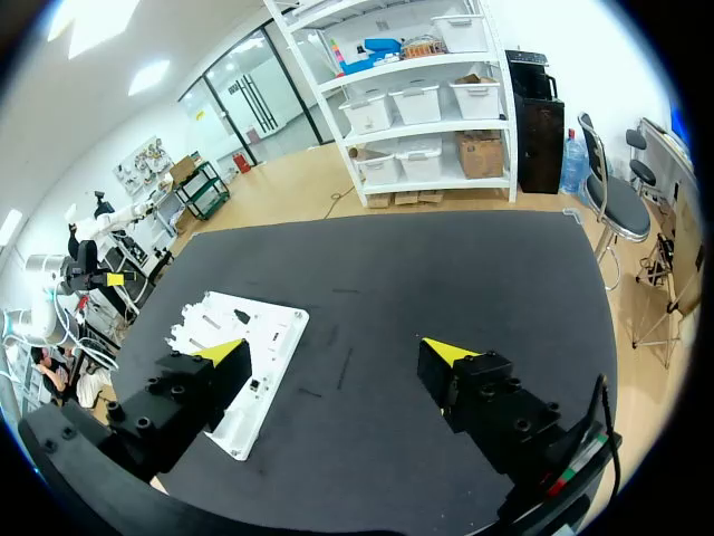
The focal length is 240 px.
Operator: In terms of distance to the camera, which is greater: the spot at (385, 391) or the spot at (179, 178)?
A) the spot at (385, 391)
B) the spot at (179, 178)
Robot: B
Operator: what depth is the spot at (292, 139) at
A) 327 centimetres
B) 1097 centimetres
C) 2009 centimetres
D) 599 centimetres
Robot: A
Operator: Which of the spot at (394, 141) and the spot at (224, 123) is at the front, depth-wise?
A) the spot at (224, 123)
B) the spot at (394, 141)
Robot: B
